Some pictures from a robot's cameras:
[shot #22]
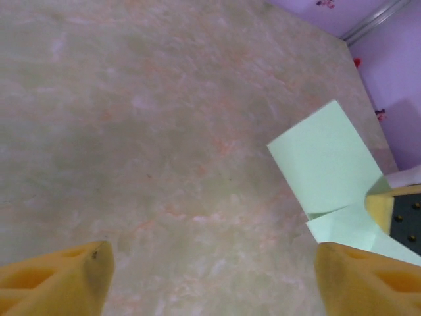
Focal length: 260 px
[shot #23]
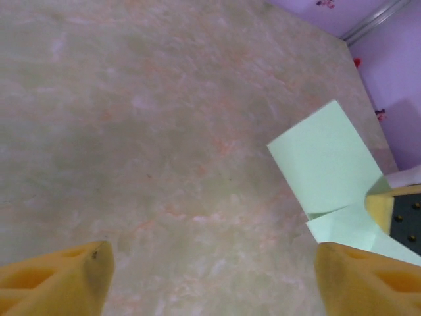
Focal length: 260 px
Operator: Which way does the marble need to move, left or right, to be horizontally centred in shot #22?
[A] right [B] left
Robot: [A]
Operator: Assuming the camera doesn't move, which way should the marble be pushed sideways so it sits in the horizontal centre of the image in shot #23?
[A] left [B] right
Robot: [B]
